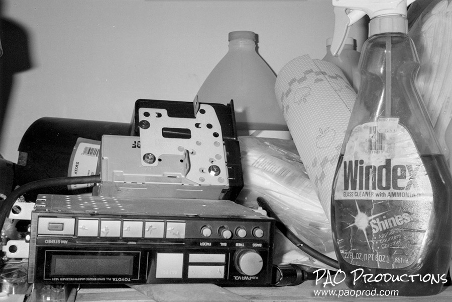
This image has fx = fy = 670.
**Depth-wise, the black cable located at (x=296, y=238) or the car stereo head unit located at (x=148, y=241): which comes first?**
The car stereo head unit.

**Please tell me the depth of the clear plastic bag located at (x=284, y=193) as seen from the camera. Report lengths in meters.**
0.705 meters.

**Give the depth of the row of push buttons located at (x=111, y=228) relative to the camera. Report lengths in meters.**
0.526 meters.

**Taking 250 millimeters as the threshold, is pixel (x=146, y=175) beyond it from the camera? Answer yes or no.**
Yes.

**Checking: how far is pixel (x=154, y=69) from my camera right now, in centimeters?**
93.4 centimeters.

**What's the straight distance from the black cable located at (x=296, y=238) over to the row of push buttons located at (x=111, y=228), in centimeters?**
21.2 centimeters.

